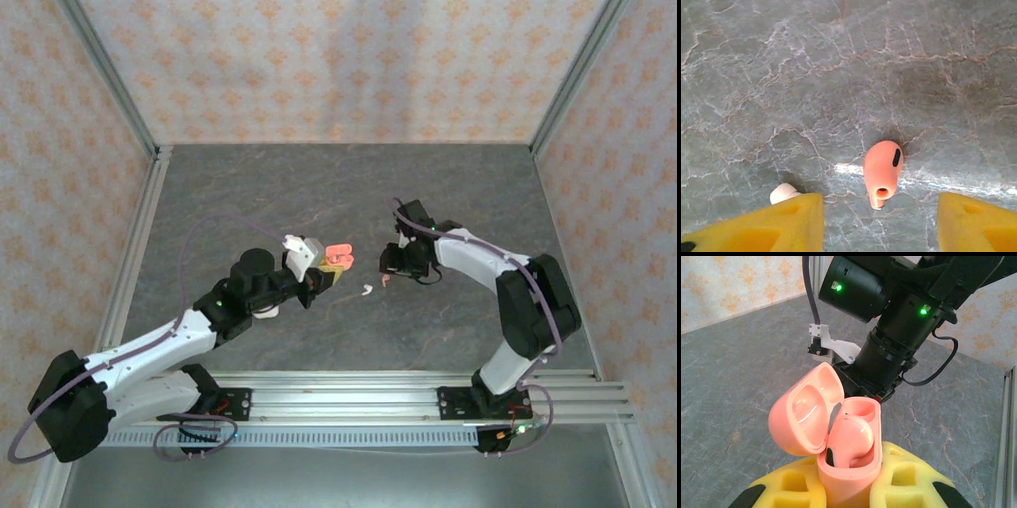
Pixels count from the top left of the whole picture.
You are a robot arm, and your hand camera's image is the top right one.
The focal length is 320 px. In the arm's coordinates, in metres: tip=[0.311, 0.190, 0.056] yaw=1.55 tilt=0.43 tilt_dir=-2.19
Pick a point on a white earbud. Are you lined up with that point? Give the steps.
White earbud: at (784, 192)
Going straight down, the gripper lands at: (907, 165)
Error right in the image: about -0.058 m
Error up in the image: about -0.024 m
Image right, in the arm's axes = (cos(yaw), sin(yaw)) = (cos(1.55), sin(1.55)) = (0.021, 1.000)
Image up, in the arm's axes = (-sin(yaw), cos(yaw)) = (-1.000, 0.021)
Move = error right * image right + error up * image up = -0.058 * (0.021, 1.000) + (-0.024) * (-1.000, 0.021) = (0.023, -0.059) m
New position = tip + move = (0.311, 0.190) + (0.023, -0.059) = (0.334, 0.131) m
Distance to move = sqrt(0.023^2 + (-0.059)^2) = 0.063 m
Lined up (within 0.02 m)? 0.063 >= 0.02, so no
